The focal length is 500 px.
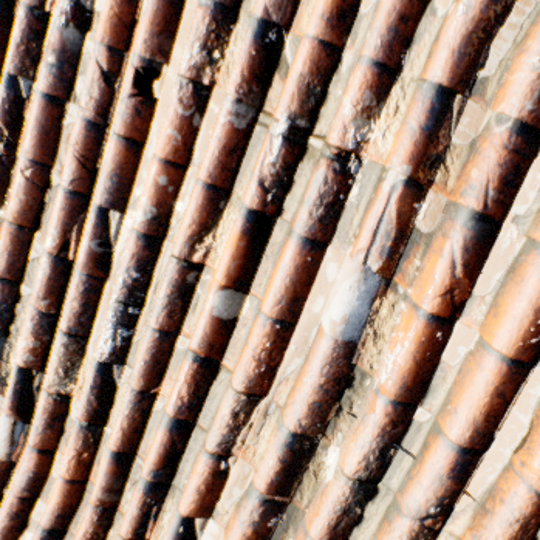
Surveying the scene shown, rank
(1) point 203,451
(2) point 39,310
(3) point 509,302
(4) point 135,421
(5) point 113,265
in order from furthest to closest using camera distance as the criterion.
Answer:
(2) point 39,310, (5) point 113,265, (4) point 135,421, (1) point 203,451, (3) point 509,302

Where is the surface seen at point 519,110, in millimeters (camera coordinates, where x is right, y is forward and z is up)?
(499, 973, 314)

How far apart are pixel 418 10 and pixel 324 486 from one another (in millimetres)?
1143

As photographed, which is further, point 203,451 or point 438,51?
point 203,451

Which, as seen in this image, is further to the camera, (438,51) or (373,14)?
(373,14)

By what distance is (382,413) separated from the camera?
1.09 meters

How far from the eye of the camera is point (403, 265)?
1.13 m

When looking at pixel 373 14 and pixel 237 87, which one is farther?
pixel 237 87

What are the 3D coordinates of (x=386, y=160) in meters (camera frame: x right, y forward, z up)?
(0.28, 1.17, 0.25)

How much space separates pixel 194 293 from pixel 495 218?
86 centimetres

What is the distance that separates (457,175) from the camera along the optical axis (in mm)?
1086

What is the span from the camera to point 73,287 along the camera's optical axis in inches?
67.2

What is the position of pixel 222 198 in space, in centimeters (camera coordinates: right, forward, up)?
(-12, 144, 18)

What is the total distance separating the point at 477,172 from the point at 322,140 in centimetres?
42

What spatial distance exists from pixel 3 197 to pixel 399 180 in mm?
1530

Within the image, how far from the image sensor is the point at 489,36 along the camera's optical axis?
1054 mm

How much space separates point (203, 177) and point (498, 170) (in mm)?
769

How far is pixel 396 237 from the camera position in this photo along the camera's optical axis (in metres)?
1.12

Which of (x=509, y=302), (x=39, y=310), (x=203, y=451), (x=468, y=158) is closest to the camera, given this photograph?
(x=509, y=302)

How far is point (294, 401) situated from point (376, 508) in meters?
0.34

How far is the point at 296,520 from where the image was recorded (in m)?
1.26

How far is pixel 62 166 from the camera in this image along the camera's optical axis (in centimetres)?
187

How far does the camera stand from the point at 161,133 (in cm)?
152
